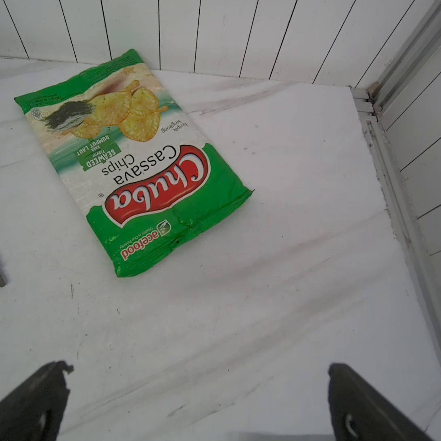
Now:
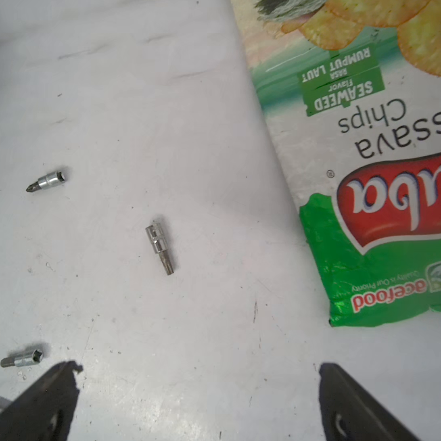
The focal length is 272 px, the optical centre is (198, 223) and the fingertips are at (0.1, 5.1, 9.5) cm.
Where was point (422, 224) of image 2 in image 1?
[152, 206]
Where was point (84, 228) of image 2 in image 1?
out of view
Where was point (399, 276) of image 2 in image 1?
[142, 232]
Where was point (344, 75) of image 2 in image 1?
[98, 148]
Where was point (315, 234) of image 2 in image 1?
[97, 227]
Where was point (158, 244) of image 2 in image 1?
out of view
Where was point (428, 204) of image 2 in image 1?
[155, 197]
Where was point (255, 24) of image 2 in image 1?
[46, 133]
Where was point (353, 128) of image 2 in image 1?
[110, 172]
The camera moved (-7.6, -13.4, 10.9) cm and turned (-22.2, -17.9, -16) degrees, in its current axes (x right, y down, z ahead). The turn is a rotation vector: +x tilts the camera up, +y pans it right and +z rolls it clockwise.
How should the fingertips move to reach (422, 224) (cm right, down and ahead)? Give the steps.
Match in image 1: (152, 206)
Lens distortion: small
With the camera's turn undone = (152, 206) rotated by (22.2, 17.9, 16) degrees = (261, 91)
Shift in x = 261 - 422 = -161 px
Pixels from centre = 261 - 198 = 63 px
Depth = (focal length · move right - pixels from centre · move ahead) / shift = (272 · (-7.6) - 63 · 10.9) / (-161) = (-2067.2 - 686.7) / (-161) = -2753.9 / (-161) = 17.1 cm
Right of the camera = (x - centre x) · depth / focal length = (422 - 198) · 17.1 / 272 = 14.1 cm
Down from the camera = (y - centre y) · depth / focal length = (224 - 223) · 17.1 / 272 = 0.1 cm
From the fingertips = (right, down, depth) - fingertips = (14.1, 0.1, 17.1) - (0.1, 5.1, 9.5) = (14.0, -5.0, 7.6) cm
Between the fingers? no
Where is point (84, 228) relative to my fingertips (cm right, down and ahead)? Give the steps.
Match in image 1: out of view, so can't triangulate
Depth ≈ 21.6 cm
Right of the camera = (x - centre x) · depth / focal length = (84 - 198) · 21.6 / 272 = -9.1 cm
Down from the camera = (y - centre y) · depth / focal length = (228 - 223) · 21.6 / 272 = 0.4 cm
From the fingertips = (right, down, depth) - fingertips = (-9.1, 0.4, 21.6) - (0.1, 5.1, 9.5) = (-9.2, -4.7, 12.1) cm
Between the fingers? no
